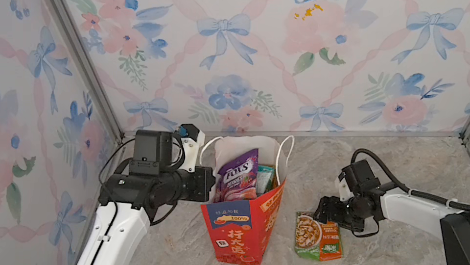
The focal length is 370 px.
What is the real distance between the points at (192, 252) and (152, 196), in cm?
45.3
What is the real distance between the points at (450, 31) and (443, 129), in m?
0.38
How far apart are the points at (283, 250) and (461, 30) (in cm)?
76.1
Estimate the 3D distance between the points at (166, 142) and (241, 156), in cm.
28.3
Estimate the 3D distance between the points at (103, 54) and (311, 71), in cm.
59.6
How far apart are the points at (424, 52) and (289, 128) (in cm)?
47.6
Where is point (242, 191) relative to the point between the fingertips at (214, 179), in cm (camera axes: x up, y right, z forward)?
-2.6, 5.9, 2.5
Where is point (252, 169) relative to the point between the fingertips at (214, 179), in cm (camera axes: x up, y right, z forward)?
2.3, 8.2, 3.7
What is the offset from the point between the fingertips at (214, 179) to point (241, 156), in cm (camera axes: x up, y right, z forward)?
5.3, 5.3, 7.8
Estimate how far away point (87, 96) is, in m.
1.09
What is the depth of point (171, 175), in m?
0.65
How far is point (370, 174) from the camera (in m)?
0.82
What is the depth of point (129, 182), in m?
0.54
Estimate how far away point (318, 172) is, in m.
1.13
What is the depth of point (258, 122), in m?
1.24
